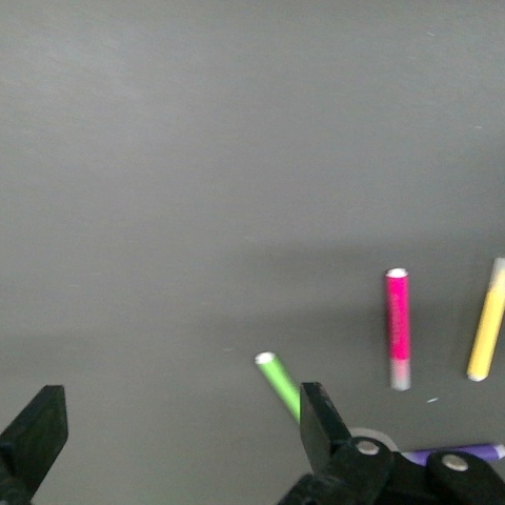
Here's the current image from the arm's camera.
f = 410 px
1. State the up/down offset of the pink marker at (398, 276) from the gripper's pointing line in the tool frame.
up by 2.2 cm
2. Please report the left/right offset of the pink marker at (398, 276) from the gripper.
right by 19.6 cm
3. Along the direction of approach, how far does the pink marker at (398, 276) lie ahead of the tips?
approx. 24.1 cm
